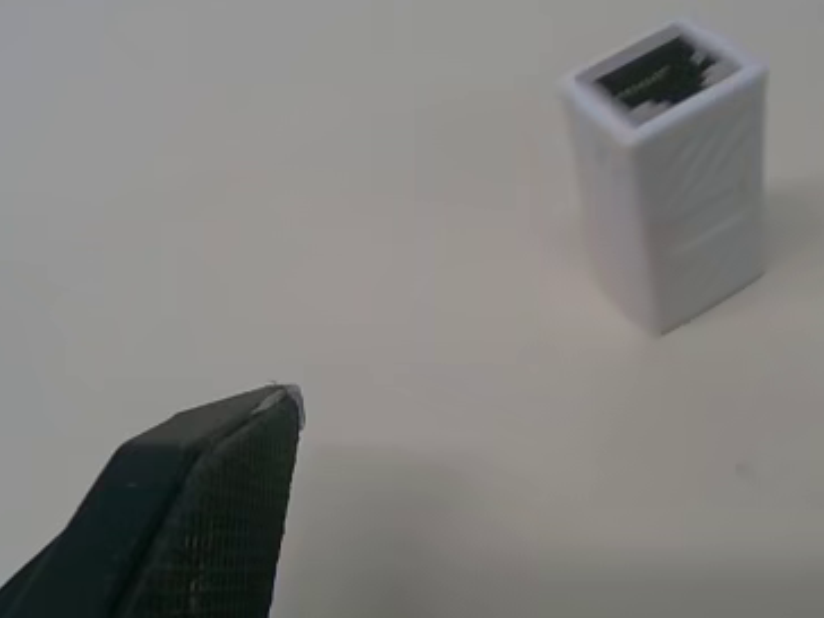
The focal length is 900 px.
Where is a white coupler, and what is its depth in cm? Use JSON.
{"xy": [668, 193], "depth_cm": 10.7}
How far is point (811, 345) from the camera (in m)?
0.122
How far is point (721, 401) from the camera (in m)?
0.119
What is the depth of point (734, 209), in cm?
11.6
